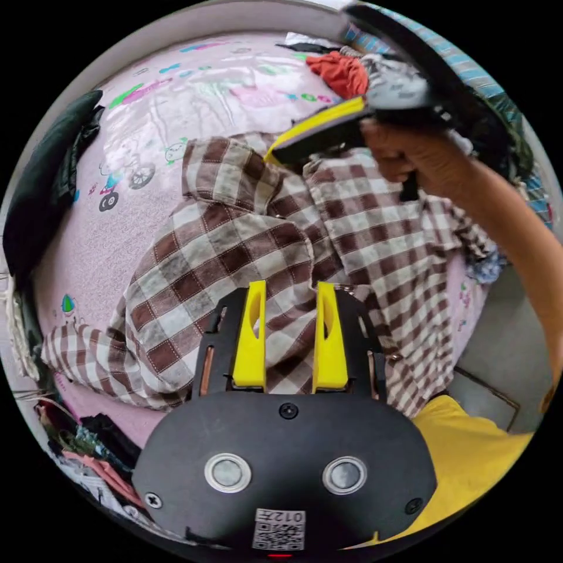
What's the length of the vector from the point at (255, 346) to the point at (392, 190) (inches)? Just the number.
12.7
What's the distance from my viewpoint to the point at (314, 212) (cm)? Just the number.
22.4
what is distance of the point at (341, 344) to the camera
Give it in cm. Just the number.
7.6
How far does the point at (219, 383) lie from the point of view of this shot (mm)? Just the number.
60
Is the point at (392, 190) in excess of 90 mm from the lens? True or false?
True.
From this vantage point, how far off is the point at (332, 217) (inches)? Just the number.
8.7
